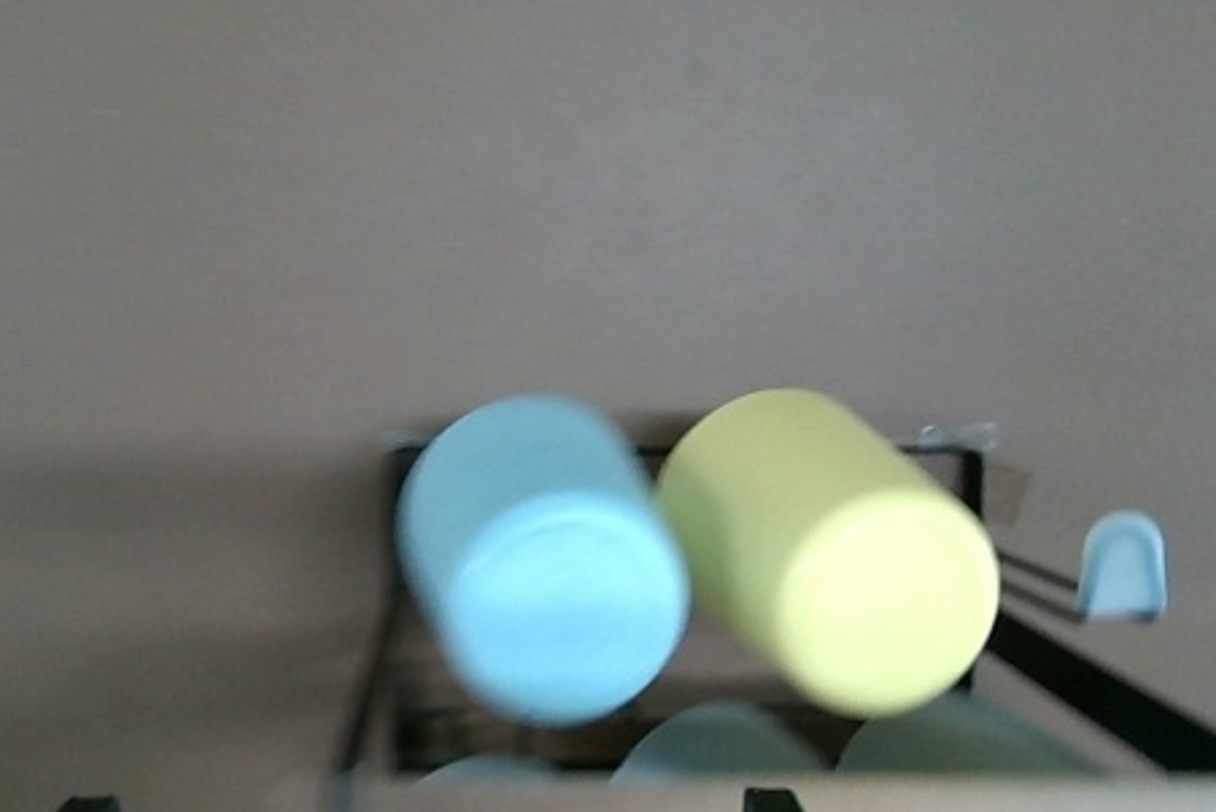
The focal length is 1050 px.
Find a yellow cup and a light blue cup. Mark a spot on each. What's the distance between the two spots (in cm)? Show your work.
Yellow cup: pixel (834, 554), depth ≈ 23.9 cm
Light blue cup: pixel (545, 573), depth ≈ 23.9 cm
Offset across the image ≈ 6.6 cm
Depth offset = 23.9 - 23.9 = 0.0 cm
Straight-line distance = √(offset across the image² + depth offset²) = √(6.6² + 0.0²) = 6.6 cm
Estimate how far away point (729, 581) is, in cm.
26.3
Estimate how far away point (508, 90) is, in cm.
38.8
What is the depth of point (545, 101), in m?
0.389
